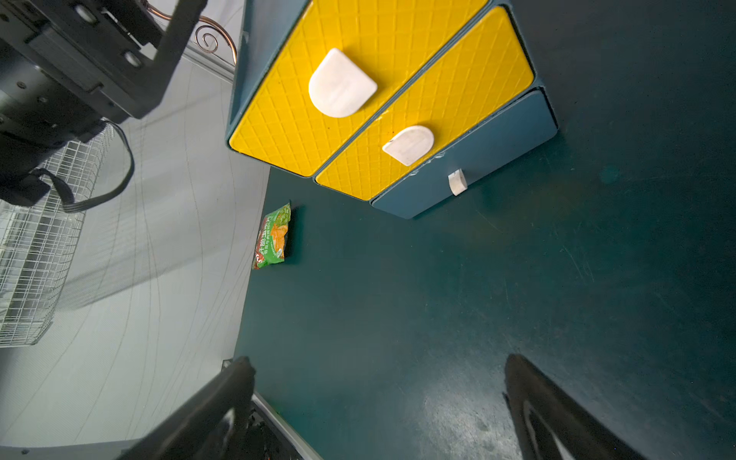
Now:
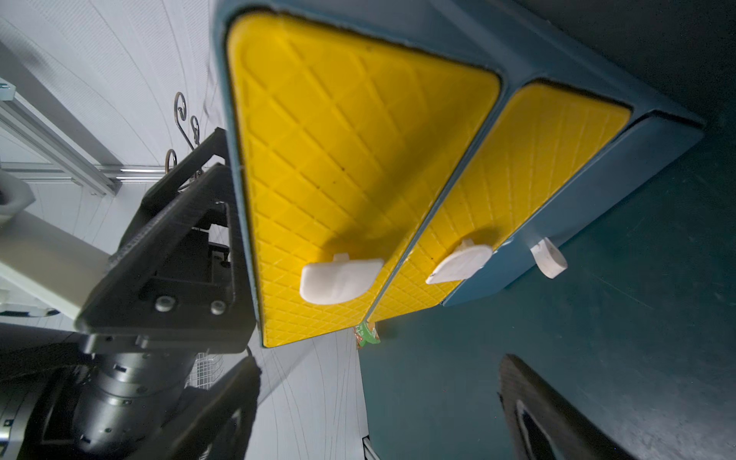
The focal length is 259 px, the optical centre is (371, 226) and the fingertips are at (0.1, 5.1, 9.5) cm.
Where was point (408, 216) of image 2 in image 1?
[404, 65]
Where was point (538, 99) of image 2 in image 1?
[501, 22]
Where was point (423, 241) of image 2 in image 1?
[398, 105]
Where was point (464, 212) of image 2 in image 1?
[432, 94]
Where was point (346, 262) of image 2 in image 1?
[357, 68]
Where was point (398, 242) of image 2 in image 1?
[387, 86]
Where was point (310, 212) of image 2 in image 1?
[360, 5]
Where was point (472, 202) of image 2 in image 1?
[440, 87]
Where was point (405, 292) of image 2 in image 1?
[358, 161]
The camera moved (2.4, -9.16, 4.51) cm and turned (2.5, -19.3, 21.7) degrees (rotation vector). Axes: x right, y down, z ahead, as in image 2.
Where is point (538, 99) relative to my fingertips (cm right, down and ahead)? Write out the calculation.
Match in image 1: (501, 22)
Lens distortion: small
Corrected for the turn = (501, 22) rotated by (-2.5, 19.3, -21.7) degrees = (517, -54)
Shift in y = -54 - 99 = -153 px
Pixels from centre = -54 - 226 = -280 px
Depth = (focal length × move down - pixels from centre × move ahead) / shift = (259 × (-9.16) - (-280) × 4.51) / (-153) = (-2372.44 - (-1262.8)) / (-153) = -1109.64 / (-153) = 7.3 cm
Right of the camera ≈ 4.7 cm
Down from the camera ≈ -3.3 cm
From the fingertips = (right, down, depth) - fingertips = (4.7, -3.3, 7.3) - (0.1, 5.1, 9.5) = (4.6, -8.4, -2.2) cm
Between the fingers? no
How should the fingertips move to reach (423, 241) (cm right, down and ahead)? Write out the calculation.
Match in image 1: (398, 105)
Lens distortion: small
Corrected for the turn = (398, 105) rotated by (-2.5, 19.3, -21.7) degrees = (440, 93)
Shift in y = 93 - 241 = -148 px
Pixels from centre = 93 - 226 = -133 px
Depth = (focal length × move down - pixels from centre × move ahead) / shift = (259 × (-9.16) - (-133) × 4.51) / (-148) = (-2372.44 - (-599.83)) / (-148) = -1772.61 / (-148) = 12.0 cm
Right of the camera = (x - centre x) × depth / focal length = (423 - 371) × 12.0 / 259 = 2.4 cm
Down from the camera = (y - centre y) × depth / focal length = (241 - 226) × 12.0 / 259 = 0.7 cm
From the fingertips = (right, down, depth) - fingertips = (2.4, 0.7, 12.0) - (0.1, 5.1, 9.5) = (2.3, -4.4, 2.5) cm
Between the fingers? no
